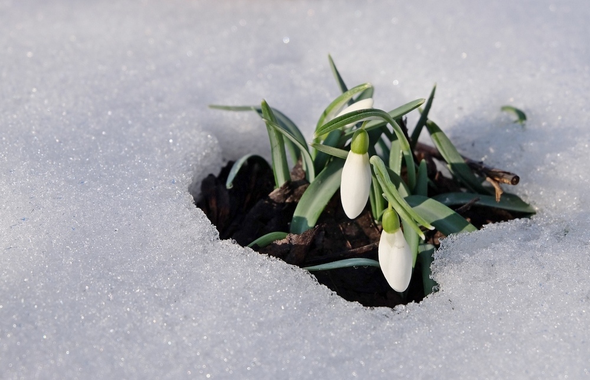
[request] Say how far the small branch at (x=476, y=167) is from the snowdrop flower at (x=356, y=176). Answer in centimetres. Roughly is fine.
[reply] 6 centimetres or so.
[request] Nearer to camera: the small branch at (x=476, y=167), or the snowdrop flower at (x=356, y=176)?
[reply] That's the snowdrop flower.
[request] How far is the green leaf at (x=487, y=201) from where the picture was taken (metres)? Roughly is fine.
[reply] 0.28 metres or so.
